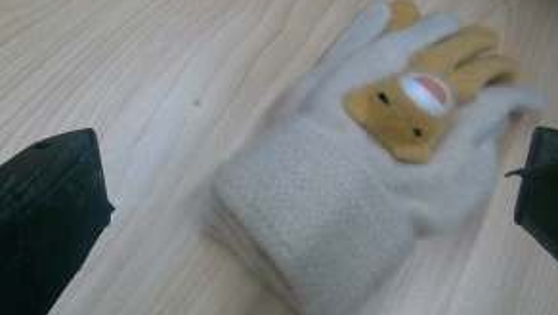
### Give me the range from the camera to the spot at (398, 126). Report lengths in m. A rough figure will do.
Looks like 0.16 m.

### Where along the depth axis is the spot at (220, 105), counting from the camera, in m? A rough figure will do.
Somewhere near 0.21 m.

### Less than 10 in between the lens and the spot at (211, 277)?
yep

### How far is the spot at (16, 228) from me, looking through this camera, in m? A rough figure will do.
About 0.06 m from the camera.

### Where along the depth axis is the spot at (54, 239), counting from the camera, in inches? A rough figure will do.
3 in from the camera.

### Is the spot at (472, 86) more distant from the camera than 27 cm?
nope

